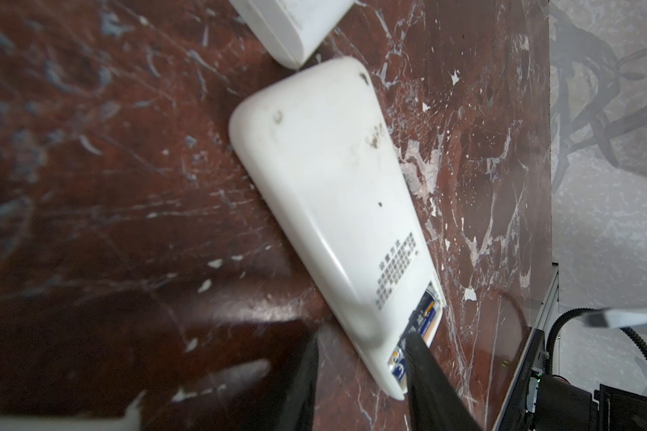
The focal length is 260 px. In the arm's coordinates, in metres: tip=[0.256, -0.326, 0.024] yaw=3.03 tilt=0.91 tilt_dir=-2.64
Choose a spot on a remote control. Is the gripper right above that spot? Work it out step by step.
Remote control: at (325, 194)
Going straight down, the gripper lands at: (346, 342)
Offset right in the picture ≈ -0.017 m
Offset up in the picture ≈ 0.053 m
Picture right, in the arm's axes = (cos(yaw), sin(yaw)) = (cos(3.03), sin(3.03)) = (-0.994, 0.111)
Picture up, in the arm's axes = (-sin(yaw), cos(yaw)) = (-0.111, -0.994)
Move = offset right · picture right + offset up · picture up = -0.017 · (-0.994, 0.111) + 0.053 · (-0.111, -0.994) = (0.011, -0.055) m
Goal = tip + move = (0.256, -0.326) + (0.011, -0.055) = (0.267, -0.381) m
Length of the move = √(0.011² + (-0.055)²) = 0.056 m
Lined up (within 0.02 m)? 0.056 ≥ 0.02, so no
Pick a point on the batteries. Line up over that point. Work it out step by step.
Batteries: at (426, 313)
Going straight down, the gripper lands at: (346, 342)
Offset right in the picture ≈ 0.041 m
Offset up in the picture ≈ 0.002 m
Picture right, in the arm's axes = (cos(yaw), sin(yaw)) = (cos(3.03), sin(3.03)) = (-0.994, 0.111)
Picture up, in the arm's axes = (-sin(yaw), cos(yaw)) = (-0.111, -0.994)
Move = offset right · picture right + offset up · picture up = 0.041 · (-0.994, 0.111) + 0.002 · (-0.111, -0.994) = (-0.041, 0.003) m
Goal = tip + move = (0.256, -0.326) + (-0.041, 0.003) = (0.215, -0.323) m
Length of the move = √((-0.041)² + 0.003²) = 0.041 m
Lined up to begin with (within 0.02 m)? 0.041 ≥ 0.02, so no
